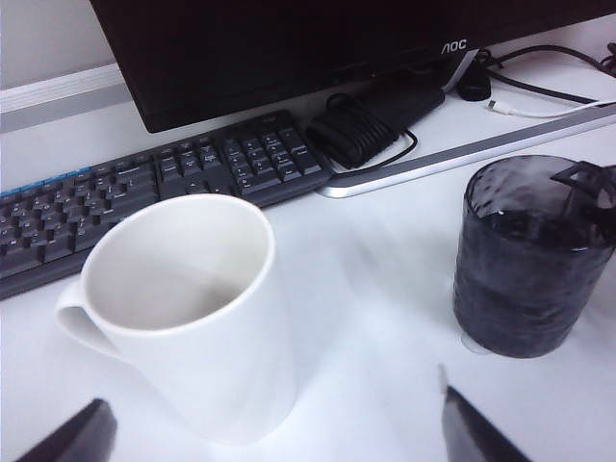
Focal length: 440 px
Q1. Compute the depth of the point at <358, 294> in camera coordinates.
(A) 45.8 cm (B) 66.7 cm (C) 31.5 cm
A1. C

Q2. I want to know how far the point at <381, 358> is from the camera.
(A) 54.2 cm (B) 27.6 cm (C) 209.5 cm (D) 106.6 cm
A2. B

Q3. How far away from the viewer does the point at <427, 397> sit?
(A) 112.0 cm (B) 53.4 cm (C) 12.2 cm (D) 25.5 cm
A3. D

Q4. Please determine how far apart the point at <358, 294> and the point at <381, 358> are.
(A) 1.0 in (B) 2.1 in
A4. B

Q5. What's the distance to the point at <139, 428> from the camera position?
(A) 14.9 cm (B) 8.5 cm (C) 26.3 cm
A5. C

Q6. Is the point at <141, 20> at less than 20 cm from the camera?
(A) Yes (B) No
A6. B

